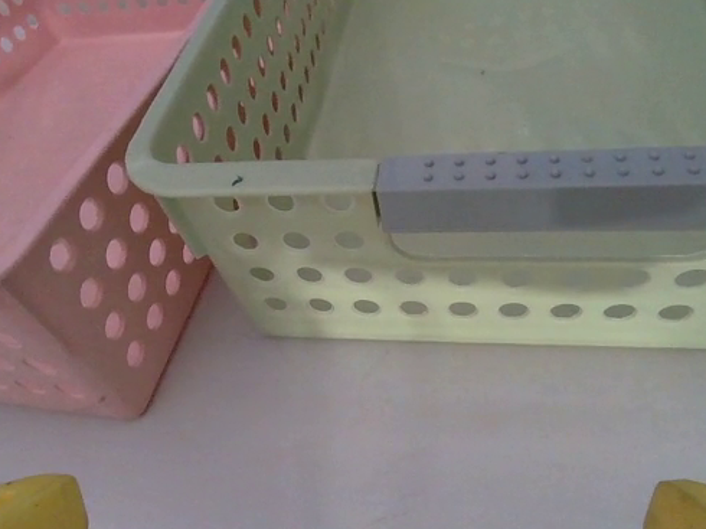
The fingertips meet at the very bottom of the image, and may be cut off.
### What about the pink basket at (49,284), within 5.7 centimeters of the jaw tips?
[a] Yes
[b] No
[b]

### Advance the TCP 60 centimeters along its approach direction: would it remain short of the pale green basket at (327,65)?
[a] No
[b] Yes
[a]

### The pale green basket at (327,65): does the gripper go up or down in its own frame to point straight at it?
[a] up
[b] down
[a]

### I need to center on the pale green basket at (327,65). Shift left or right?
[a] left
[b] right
[a]

